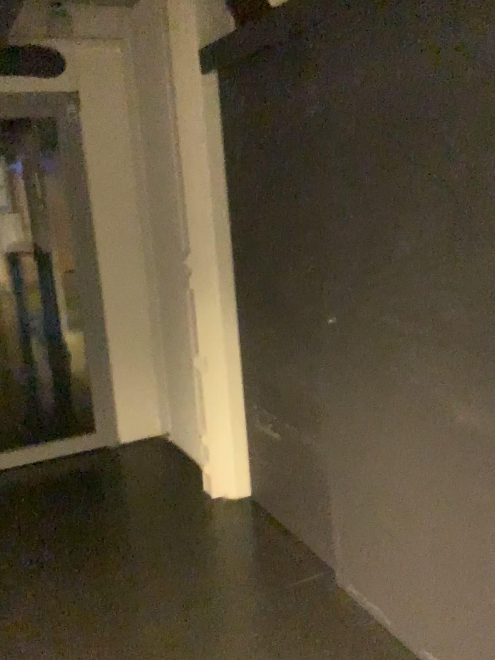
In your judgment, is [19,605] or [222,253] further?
[222,253]

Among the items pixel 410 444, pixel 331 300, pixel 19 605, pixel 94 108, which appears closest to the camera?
pixel 410 444

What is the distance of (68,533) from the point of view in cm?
325

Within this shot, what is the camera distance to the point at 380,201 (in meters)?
2.08

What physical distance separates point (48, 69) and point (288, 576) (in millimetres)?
2823

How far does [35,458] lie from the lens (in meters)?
4.21

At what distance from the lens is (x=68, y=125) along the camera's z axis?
4019 millimetres

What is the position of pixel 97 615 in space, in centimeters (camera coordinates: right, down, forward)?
(-55, 105, 260)

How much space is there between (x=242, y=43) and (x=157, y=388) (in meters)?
2.28

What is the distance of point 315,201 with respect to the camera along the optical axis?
247 cm

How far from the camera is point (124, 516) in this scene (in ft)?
11.1

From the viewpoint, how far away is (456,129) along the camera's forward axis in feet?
5.72

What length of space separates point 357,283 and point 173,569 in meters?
1.43

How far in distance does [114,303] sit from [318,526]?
1.98 meters

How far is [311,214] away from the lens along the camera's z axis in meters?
2.51

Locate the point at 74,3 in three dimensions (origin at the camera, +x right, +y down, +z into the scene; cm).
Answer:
(-88, -167, 363)

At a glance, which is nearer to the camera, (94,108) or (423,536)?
(423,536)

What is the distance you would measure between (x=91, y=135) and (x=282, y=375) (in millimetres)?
1979

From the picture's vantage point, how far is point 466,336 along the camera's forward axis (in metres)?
1.82

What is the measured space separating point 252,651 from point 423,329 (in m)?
1.22

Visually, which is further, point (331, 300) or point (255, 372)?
point (255, 372)

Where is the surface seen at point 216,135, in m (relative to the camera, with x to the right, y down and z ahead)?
(-0.14, -0.89, 3.21)

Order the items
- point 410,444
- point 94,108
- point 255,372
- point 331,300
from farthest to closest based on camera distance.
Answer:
point 94,108 > point 255,372 > point 331,300 > point 410,444
